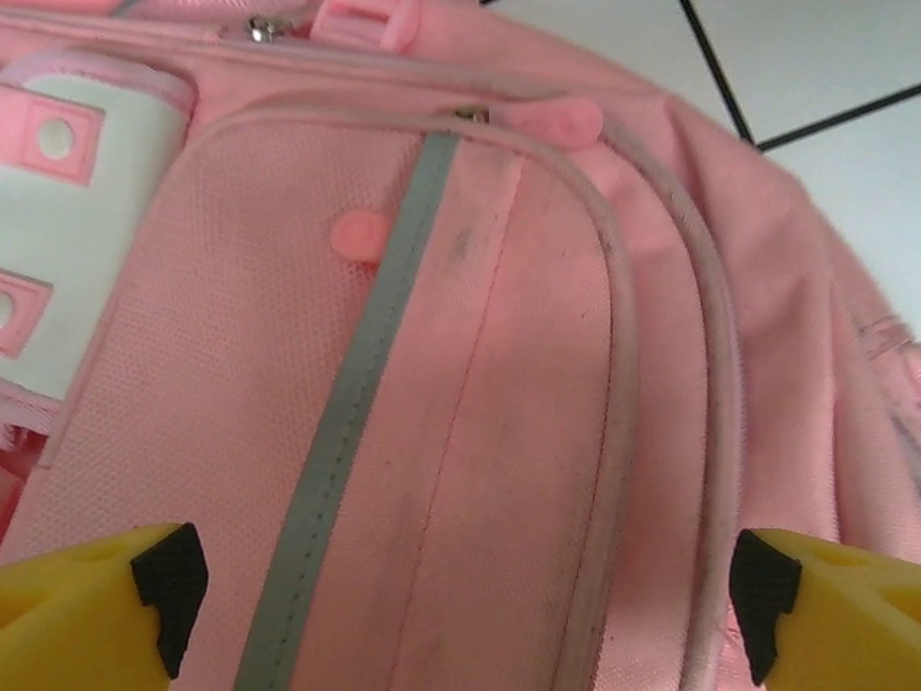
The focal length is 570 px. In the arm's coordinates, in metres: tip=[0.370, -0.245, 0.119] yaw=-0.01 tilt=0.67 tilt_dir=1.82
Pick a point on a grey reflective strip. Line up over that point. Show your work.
Grey reflective strip: pixel (346, 432)
Spot straight below the gripper: (499, 525)
Gap right in the image ≈ -0.035 m
Gap up in the image ≈ 0.022 m
Image right, in the arm's axes = (cos(yaw), sin(yaw)) = (cos(-0.01), sin(-0.01)) = (1.000, -0.010)
Image up, in the arm's axes = (-sin(yaw), cos(yaw)) = (0.010, 1.000)
Move = gap right * image right + gap up * image up = -0.035 * (1.000, -0.010) + 0.022 * (0.010, 1.000) = (-0.035, 0.022) m
Target = tip + move = (0.370, -0.245) + (-0.035, 0.022) = (0.335, -0.223) m
Distance to move = sqrt((-0.035)^2 + 0.022^2) = 0.041 m
Lined up before moving (within 0.02 m)? 0.041 >= 0.02, so no
